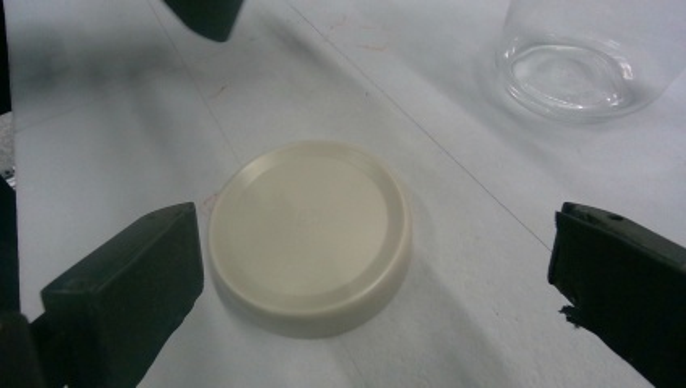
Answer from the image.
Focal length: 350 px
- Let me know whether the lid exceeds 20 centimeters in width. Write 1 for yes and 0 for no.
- 0
